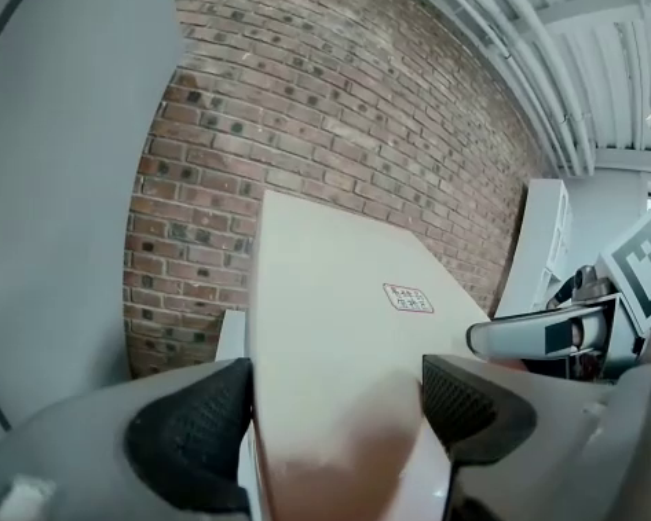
### The point at (215,187) nearer to the lens than the point at (353,362)?
no

### Between the point at (453,403) and the point at (189,300), which is further from where the shot was taken?
the point at (189,300)

### Looking at this photo, what's the depth of the point at (220,222)? Answer in m. Roughly is fine.
0.59 m

### In this picture, how far from the camera is the point at (401,149)? Answer in m. Roughly is fine.
0.74 m

### Give me the range from the camera to the point at (459,436). Answer in m. Roughly is fine.
0.06 m

### Estimate how far the point at (353,362) lies from the point at (459,436) in the physical scene. Answer in m. Roughly is fine.
0.06 m

### Next, the distance between the point at (220,222) and the point at (401,149). Answer in m. Roughly is fine.
0.72 m

